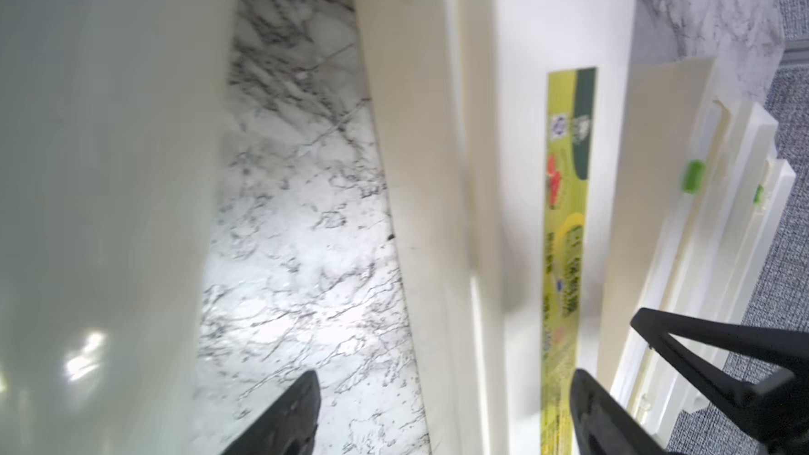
Input: fingertips—the yellow label distance?
1: 4.9cm
2: 9.8cm
3: 19.7cm
Output: 2
